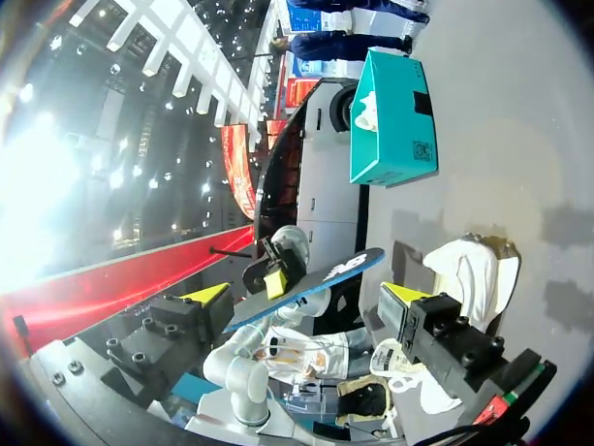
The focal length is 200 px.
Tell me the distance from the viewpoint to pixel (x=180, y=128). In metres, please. 5.00
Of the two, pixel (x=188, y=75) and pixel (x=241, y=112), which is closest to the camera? pixel (x=188, y=75)
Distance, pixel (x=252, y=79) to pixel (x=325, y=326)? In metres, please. 8.09
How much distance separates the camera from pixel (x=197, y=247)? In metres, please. 6.11
